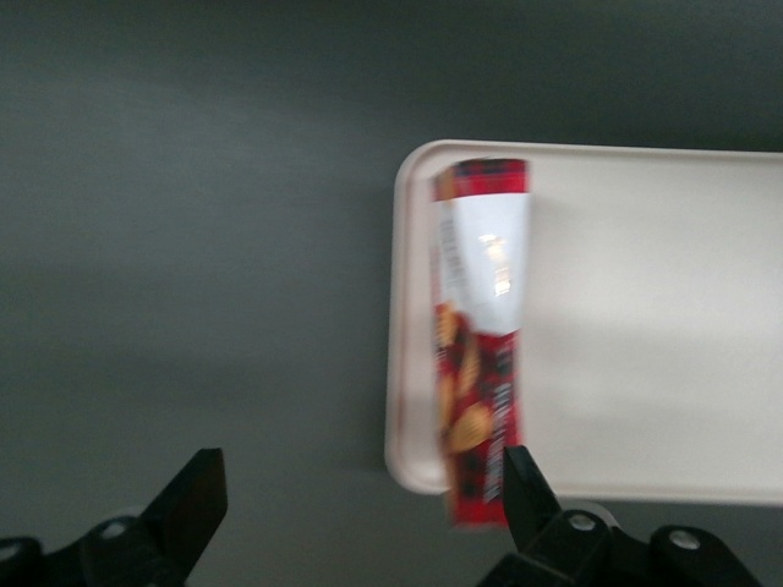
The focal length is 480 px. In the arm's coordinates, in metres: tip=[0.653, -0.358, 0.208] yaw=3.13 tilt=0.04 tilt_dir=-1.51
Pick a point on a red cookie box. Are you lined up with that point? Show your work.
Red cookie box: at (480, 336)
Going straight down, the gripper lands at: (378, 336)
Error right in the image ~ 0.063 m
Error up in the image ~ 0.015 m
Image right, in the arm's axes = (cos(yaw), sin(yaw)) = (cos(3.13), sin(3.13)) = (-1.000, 0.012)
Image up, in the arm's axes = (-sin(yaw), cos(yaw)) = (-0.012, -1.000)
Move = error right * image right + error up * image up = 0.063 * (-1.000, 0.012) + 0.015 * (-0.012, -1.000) = (-0.063, -0.014) m
New position = tip + move = (0.653, -0.358) + (-0.063, -0.014) = (0.590, -0.372) m
Length of the move = sqrt((-0.063)**2 + (-0.014)**2) = 0.065 m
Lined up (within 0.02 m)? 0.065 >= 0.02, so no
